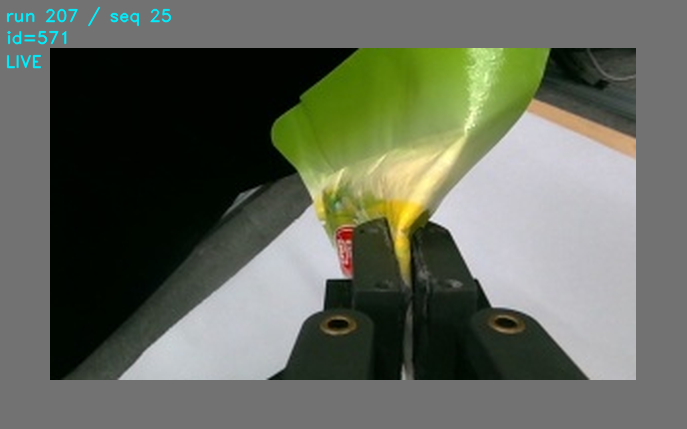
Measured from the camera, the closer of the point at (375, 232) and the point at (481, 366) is the point at (481, 366).
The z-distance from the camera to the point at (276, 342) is 40 cm.
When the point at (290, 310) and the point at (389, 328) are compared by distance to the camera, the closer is the point at (389, 328).
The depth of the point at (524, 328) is 7 cm.
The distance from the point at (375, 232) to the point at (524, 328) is 4 cm.
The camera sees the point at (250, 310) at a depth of 43 cm.
